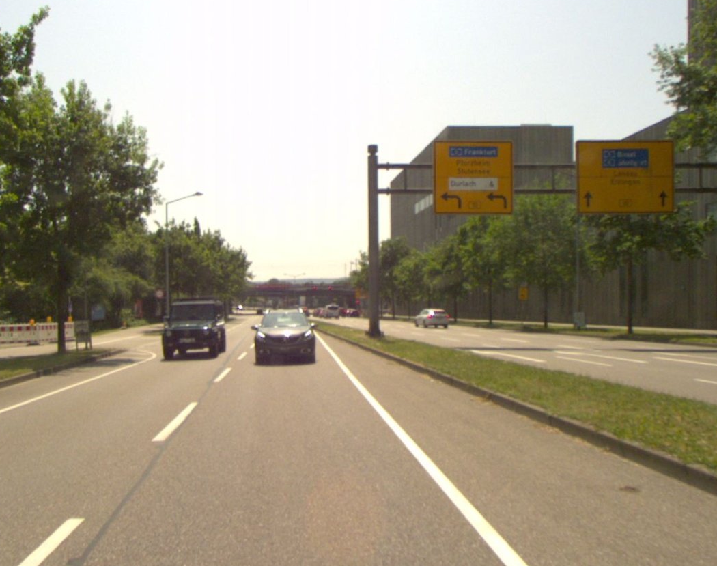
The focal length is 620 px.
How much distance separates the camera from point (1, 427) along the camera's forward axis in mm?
8524

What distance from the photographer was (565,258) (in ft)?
133

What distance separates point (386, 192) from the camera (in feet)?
83.4

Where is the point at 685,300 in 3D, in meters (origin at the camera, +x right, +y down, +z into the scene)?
(19.51, 1.15, 41.27)

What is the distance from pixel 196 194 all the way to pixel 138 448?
131 feet

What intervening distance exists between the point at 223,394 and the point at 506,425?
5.72 m

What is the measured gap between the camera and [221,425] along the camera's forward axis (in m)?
8.58

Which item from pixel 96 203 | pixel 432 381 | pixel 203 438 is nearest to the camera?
pixel 203 438

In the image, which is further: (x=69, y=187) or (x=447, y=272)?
(x=447, y=272)

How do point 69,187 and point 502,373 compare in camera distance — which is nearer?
point 502,373

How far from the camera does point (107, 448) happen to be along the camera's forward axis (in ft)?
23.7

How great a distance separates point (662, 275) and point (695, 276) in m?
3.07

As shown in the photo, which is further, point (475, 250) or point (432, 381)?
point (475, 250)

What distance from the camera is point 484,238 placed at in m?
54.9

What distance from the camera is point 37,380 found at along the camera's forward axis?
14.3m

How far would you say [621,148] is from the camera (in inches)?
1057

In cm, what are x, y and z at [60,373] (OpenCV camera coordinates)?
(-824, 245, 1594)

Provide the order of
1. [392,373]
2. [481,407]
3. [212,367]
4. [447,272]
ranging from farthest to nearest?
1. [447,272]
2. [212,367]
3. [392,373]
4. [481,407]

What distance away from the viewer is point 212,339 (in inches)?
774

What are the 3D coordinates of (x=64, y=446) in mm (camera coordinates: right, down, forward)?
(-3795, 2077, 7401)

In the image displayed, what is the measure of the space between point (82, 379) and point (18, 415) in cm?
527

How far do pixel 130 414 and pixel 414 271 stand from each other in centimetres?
6525

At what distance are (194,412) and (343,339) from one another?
18.1 m
